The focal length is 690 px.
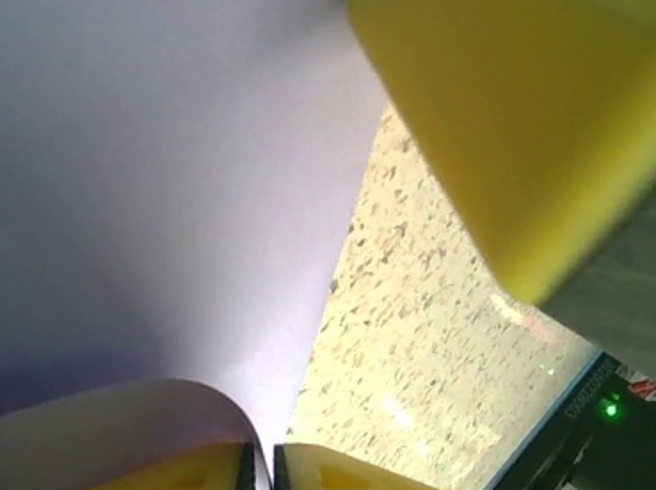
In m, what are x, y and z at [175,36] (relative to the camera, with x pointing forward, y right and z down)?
(0.067, -0.015, -0.021)

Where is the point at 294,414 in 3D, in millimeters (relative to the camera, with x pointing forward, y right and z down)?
(133, -7, 32)

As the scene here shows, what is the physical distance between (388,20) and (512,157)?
0.065 ft

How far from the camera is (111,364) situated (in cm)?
8.3

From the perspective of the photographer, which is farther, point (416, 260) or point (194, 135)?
point (416, 260)

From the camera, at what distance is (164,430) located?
3.17 inches

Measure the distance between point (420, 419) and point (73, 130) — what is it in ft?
0.516

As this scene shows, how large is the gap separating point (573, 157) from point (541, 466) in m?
0.338

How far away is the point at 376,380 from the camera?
15.8 cm

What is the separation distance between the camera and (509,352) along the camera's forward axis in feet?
0.787

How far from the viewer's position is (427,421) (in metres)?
0.206

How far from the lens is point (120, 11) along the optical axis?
2.42 inches

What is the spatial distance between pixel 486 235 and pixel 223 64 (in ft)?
0.108

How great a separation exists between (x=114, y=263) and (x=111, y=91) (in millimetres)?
20

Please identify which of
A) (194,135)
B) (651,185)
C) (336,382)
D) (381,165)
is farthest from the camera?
(336,382)

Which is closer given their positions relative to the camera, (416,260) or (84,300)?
(84,300)

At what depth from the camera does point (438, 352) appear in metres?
0.182

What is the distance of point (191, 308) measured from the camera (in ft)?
0.295

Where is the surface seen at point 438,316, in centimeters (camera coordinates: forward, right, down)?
(16.9, 2.6, 1.7)

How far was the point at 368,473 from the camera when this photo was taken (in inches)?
3.16

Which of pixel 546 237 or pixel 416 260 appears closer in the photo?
pixel 546 237

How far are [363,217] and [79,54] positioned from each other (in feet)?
0.215

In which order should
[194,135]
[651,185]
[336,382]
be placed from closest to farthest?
1. [651,185]
2. [194,135]
3. [336,382]
